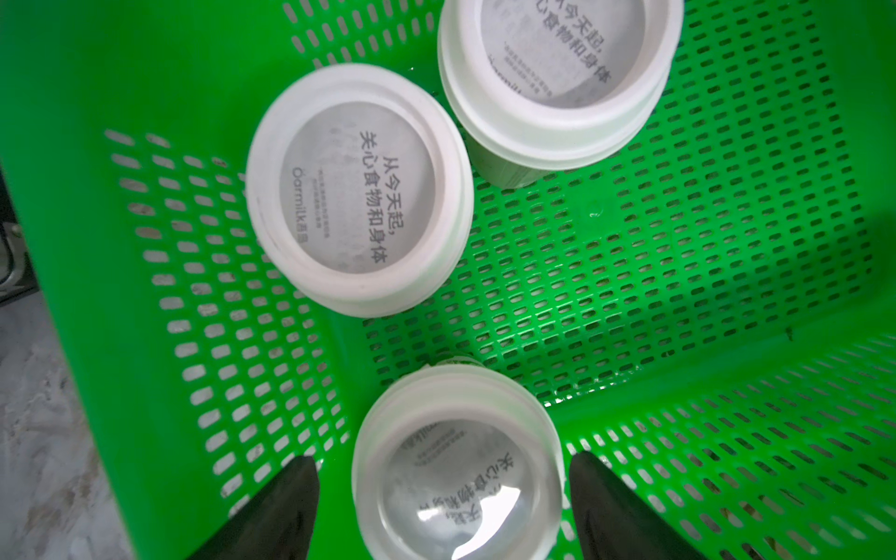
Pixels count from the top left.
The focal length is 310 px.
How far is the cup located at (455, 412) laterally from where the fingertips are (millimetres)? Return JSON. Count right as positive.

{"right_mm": 4}

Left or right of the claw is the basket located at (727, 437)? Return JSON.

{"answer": "right"}

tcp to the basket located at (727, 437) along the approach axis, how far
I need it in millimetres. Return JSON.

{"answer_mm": 32}

